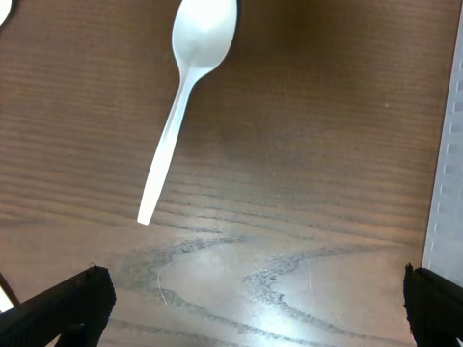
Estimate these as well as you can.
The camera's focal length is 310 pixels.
tool tip to the spoon near (204,25) along axis (metres):
0.15
lateral move to align with the spoon near (204,25) (metres):
0.03 left
Cam view up-or-down from the gripper axis for the spoon near (204,25):
up
